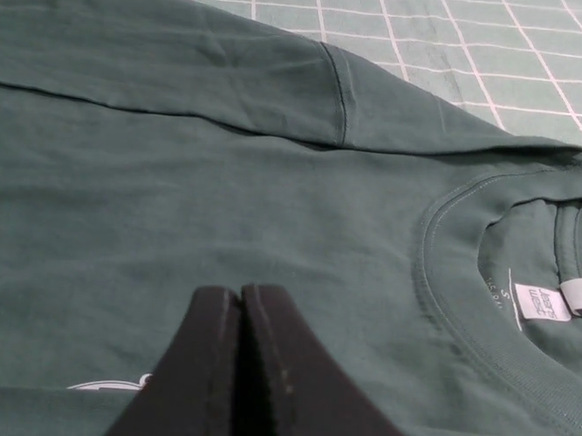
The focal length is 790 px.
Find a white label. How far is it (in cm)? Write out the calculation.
Position in the image: (541, 300)
Opposite edges: (518, 301), (565, 304)
Apparent size = sqrt((565 - 518)**2 + (304 - 301)**2) = 47 px
Real size ~ 2.0 cm
Distance = focal length * real size / apparent size = 790 * 2.0 / 47 = 33.6 cm
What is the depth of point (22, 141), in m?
0.409
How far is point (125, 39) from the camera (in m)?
0.507
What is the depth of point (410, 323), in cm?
32.6
